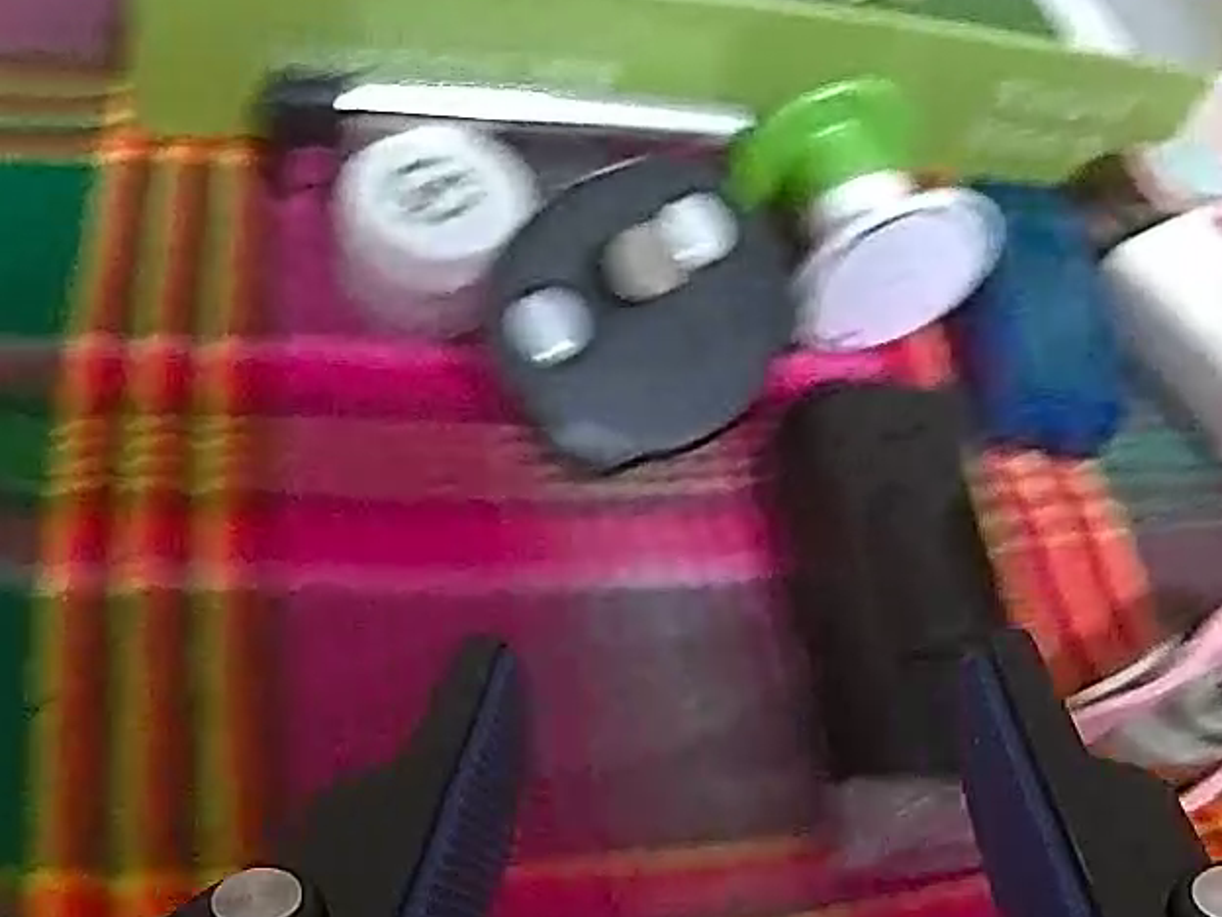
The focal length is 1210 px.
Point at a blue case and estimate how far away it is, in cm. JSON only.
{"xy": [1038, 353], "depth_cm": 18.8}
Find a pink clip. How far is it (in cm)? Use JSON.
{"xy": [1170, 716], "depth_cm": 15.1}
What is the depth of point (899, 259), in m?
0.182
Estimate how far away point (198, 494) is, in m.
0.144
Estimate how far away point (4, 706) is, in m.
0.117
